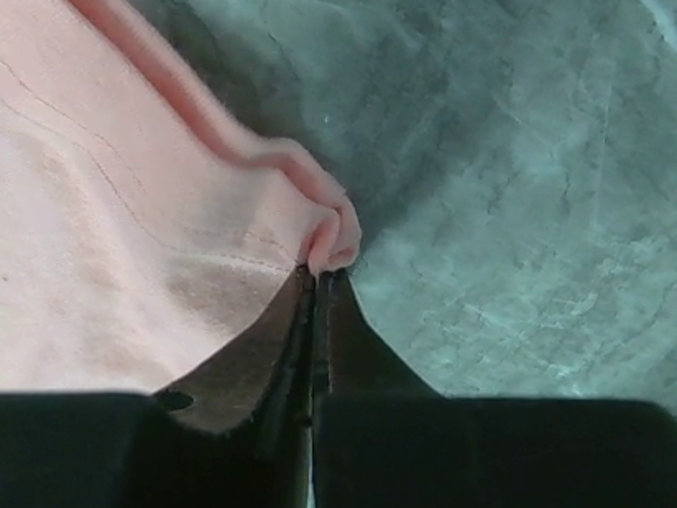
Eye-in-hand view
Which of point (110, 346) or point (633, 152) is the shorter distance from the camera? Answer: point (633, 152)
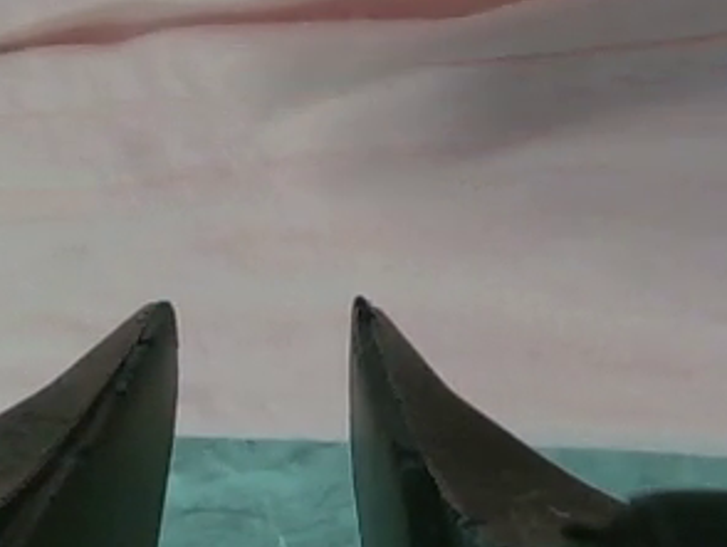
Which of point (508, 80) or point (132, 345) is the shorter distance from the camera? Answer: point (132, 345)
